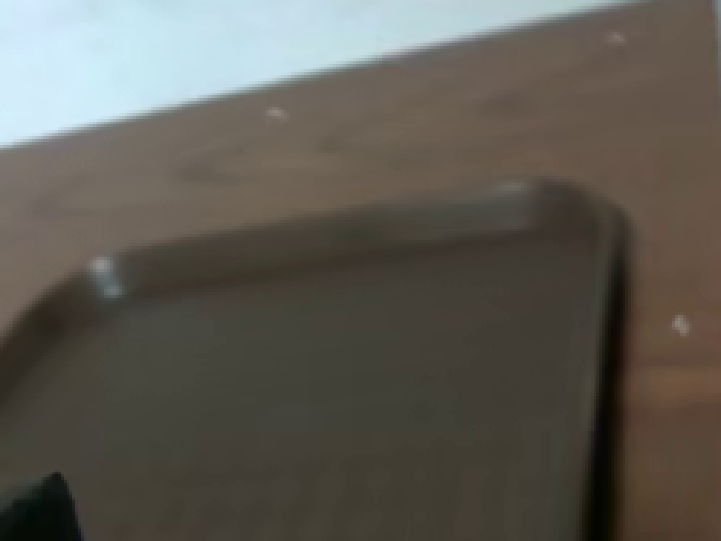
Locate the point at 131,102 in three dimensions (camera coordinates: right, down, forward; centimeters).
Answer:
(-15.7, -12.1, 70.9)

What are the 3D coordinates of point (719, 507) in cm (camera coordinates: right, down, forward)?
(10.6, 7.1, 26.7)

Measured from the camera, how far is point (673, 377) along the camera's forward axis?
0.31 m

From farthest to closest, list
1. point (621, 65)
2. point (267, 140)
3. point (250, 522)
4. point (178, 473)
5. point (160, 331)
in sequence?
1. point (267, 140)
2. point (621, 65)
3. point (160, 331)
4. point (178, 473)
5. point (250, 522)

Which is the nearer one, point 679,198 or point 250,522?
point 250,522

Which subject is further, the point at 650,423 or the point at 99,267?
the point at 99,267

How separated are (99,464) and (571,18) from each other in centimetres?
37.2

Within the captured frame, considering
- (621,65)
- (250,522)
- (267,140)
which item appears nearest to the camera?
(250,522)

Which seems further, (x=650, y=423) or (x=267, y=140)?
(x=267, y=140)

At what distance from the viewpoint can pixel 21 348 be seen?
49.2 centimetres

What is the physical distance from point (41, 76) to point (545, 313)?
18.94 inches

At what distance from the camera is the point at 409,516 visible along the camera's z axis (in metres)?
0.31

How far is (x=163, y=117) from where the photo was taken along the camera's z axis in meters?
0.70

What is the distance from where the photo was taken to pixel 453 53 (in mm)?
602

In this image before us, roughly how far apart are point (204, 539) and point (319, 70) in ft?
1.25

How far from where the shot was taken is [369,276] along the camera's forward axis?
1.430 feet

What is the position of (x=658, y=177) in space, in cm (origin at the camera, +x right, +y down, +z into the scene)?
(13.5, -4.2, 40.8)

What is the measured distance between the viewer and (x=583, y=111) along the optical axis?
481mm

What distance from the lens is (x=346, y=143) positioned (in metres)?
0.56

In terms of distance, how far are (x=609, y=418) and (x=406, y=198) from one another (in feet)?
0.65

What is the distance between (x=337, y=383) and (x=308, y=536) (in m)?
0.07

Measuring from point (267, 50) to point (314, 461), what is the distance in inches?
14.61

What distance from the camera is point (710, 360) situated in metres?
0.31
